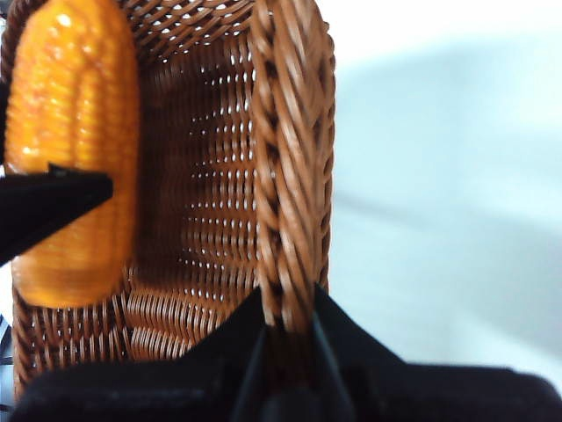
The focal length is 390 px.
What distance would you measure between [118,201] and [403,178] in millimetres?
193

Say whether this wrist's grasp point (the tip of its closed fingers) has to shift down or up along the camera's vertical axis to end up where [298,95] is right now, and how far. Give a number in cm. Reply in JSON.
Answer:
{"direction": "up", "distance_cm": 5.9}

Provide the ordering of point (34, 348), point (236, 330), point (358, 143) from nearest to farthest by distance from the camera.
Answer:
point (236, 330)
point (34, 348)
point (358, 143)

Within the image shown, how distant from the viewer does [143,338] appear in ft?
0.746

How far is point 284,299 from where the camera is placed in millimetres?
102

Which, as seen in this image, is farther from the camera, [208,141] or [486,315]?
[486,315]

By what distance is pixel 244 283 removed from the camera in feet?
0.622

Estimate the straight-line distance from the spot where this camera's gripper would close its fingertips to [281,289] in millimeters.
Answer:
21

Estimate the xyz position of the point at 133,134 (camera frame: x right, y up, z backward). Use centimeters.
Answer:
(-7.5, 3.7, -19.3)

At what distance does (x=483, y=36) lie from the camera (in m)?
0.279

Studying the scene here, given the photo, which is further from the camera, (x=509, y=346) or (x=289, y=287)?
(x=509, y=346)

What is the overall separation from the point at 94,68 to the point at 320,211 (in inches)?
4.91

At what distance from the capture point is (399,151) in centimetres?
29.4

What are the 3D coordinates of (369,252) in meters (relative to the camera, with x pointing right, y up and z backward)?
(0.060, -0.032, -0.292)

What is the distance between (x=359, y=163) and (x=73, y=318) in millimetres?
223

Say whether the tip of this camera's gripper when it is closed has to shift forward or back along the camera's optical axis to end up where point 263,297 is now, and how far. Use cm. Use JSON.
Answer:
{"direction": "back", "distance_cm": 1.8}

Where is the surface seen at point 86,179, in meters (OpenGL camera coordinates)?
(-0.084, 0.013, -0.167)

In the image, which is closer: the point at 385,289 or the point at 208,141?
the point at 208,141

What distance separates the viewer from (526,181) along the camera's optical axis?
0.791 ft

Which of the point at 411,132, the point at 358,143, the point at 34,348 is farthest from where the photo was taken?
the point at 358,143

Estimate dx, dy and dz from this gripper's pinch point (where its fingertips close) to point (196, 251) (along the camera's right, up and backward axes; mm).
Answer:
(-50, 7, -88)

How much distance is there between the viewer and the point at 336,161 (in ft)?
1.071

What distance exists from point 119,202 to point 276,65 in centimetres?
12.0

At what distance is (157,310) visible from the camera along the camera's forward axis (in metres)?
0.224

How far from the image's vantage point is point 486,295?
0.240 m

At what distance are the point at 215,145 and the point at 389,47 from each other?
0.192 meters

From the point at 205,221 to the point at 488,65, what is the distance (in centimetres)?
21.8
